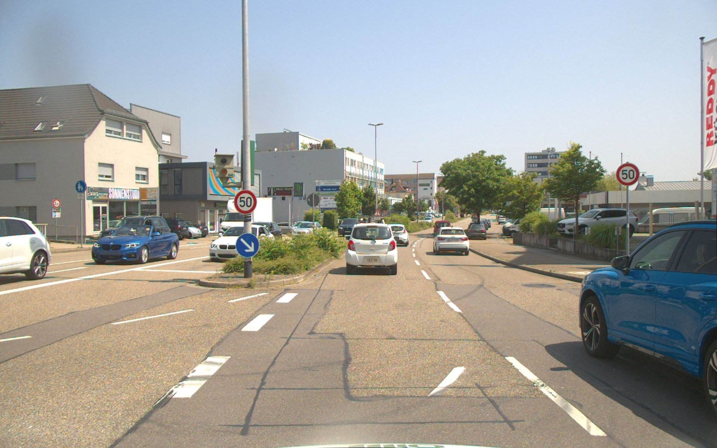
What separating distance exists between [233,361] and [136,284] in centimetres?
912

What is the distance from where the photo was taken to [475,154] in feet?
247

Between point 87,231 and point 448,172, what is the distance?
37.7 metres

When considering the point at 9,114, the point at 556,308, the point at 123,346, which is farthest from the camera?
the point at 9,114

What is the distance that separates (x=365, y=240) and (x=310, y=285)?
10.6 ft

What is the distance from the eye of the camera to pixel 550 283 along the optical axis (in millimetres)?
16271

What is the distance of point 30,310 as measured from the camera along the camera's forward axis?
34.4 ft

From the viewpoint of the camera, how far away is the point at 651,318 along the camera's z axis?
6.02 meters

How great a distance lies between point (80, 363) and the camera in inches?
260

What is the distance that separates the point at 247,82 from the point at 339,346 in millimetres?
9192

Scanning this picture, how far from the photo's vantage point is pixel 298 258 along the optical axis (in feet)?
59.4

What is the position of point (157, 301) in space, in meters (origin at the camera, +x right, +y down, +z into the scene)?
(-4.12, 1.53, 11.97)

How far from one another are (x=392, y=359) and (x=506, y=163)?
60966 mm

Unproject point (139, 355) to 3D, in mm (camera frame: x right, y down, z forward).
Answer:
(-2600, 1493, 6975)

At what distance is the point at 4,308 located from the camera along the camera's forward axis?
1068cm

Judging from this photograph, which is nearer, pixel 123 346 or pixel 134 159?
pixel 123 346

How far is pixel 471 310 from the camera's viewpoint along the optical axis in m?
11.3

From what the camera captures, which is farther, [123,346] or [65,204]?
[65,204]

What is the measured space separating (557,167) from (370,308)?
2177 cm

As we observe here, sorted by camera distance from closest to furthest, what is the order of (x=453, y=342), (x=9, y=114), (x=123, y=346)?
(x=123, y=346)
(x=453, y=342)
(x=9, y=114)

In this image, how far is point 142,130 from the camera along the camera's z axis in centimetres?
5313

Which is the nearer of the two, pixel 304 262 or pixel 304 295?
pixel 304 295

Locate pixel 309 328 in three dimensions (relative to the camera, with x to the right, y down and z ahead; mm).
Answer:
(-821, 1534, 8997)
